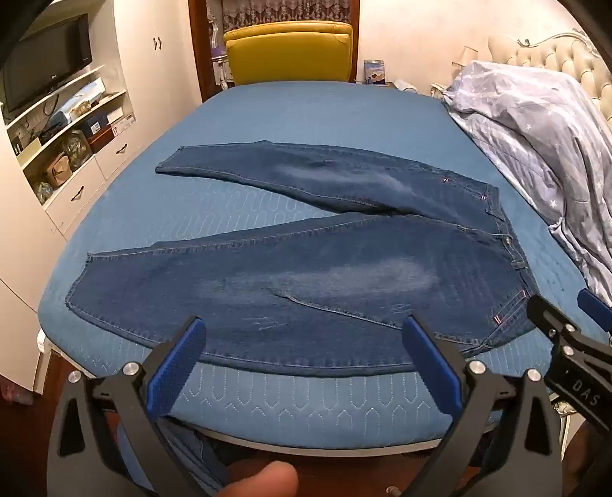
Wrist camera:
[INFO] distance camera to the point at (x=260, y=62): 120.8 cm.
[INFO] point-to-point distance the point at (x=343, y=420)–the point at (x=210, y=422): 16.6 cm.
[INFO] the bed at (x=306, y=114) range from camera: 80.4 cm.
